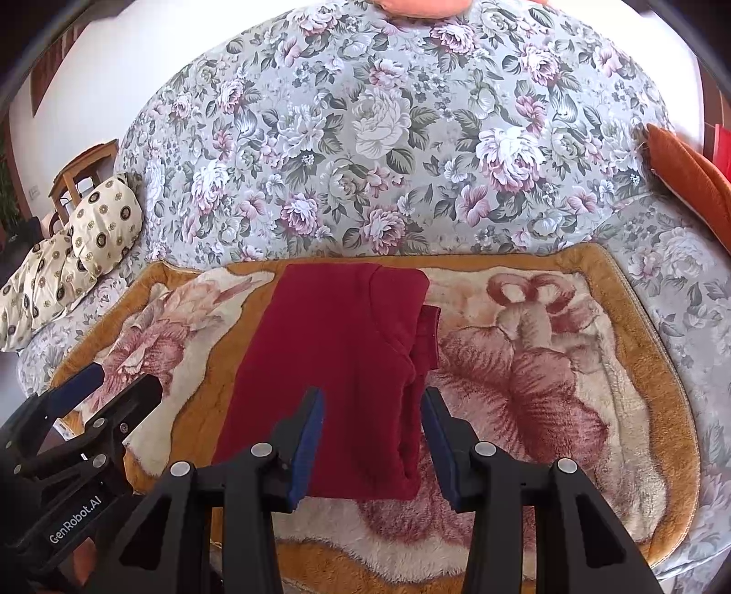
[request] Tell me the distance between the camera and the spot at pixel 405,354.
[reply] 213 mm
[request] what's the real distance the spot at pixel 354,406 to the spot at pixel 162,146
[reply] 769 mm
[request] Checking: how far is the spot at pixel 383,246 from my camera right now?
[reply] 480 mm
